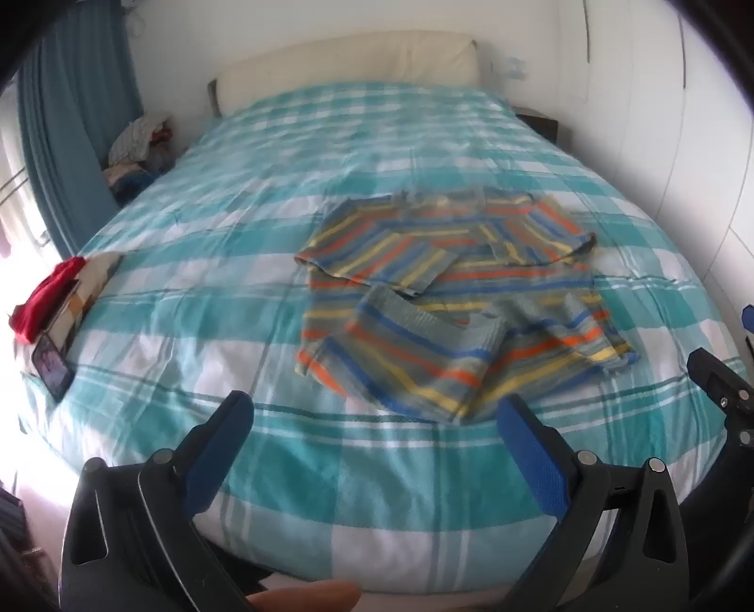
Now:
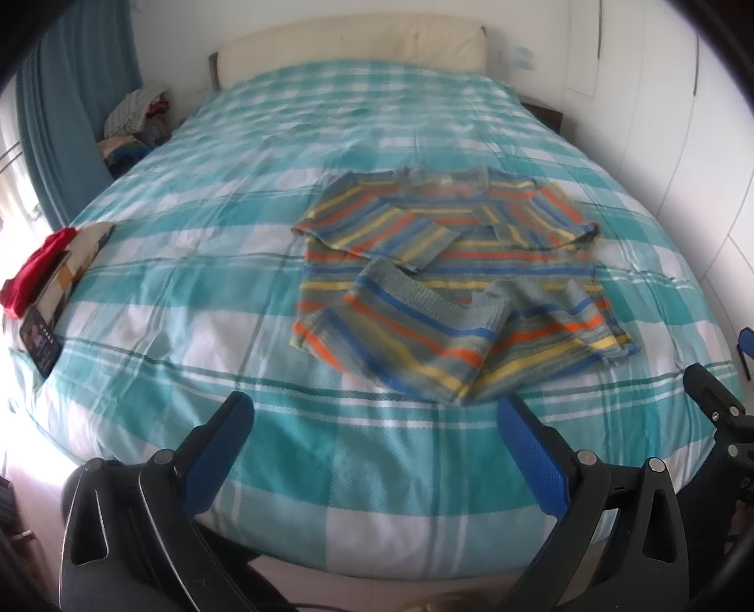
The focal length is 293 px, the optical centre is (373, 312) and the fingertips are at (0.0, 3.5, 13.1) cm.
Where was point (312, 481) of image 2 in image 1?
[317, 500]
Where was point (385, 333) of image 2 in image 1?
[384, 358]
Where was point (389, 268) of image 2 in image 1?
[389, 294]
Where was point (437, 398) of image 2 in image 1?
[436, 419]
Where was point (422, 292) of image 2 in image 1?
[421, 315]
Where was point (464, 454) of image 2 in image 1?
[464, 471]
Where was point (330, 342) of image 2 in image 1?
[332, 368]
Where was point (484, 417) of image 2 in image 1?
[483, 434]
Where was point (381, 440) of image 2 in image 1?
[383, 460]
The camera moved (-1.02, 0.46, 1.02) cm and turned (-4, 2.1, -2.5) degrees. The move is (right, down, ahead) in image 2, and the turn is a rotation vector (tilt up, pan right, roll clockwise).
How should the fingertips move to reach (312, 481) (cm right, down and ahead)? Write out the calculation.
Same point in image 1: (317, 500)
Lens distortion: too large to triangulate
Depth ≈ 18.5 cm
Right of the camera ≈ -4.5 cm
Down from the camera ≈ 12.4 cm
From the fingertips = (right, down, depth) - fingertips = (-4.5, 12.4, 18.5) - (0.0, 3.5, 13.1) = (-4.5, 8.9, 5.4) cm
If I closed now, would that point be between the fingertips? no
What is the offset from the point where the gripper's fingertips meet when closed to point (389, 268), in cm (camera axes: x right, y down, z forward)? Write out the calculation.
Same point in image 1: (389, 294)
Lens distortion: small
Corrected for the turn = (389, 294) rotated by (4, -2.1, 2.5) degrees = (380, 274)
Disparity in x = 380 - 389 = -9 px, too small to triangulate
Depth ≈ 29.7 cm
Right of the camera = (x - centre x) × depth / focal length = (389 - 373) × 29.7 / 293 = 1.6 cm
Down from the camera = (y - centre y) × depth / focal length = (268 - 312) × 29.7 / 293 = -4.5 cm
From the fingertips = (right, down, depth) - fingertips = (1.6, -4.5, 29.7) - (0.0, 3.5, 13.1) = (1.6, -8.0, 16.6) cm
If I closed now, would that point be between the fingertips? no
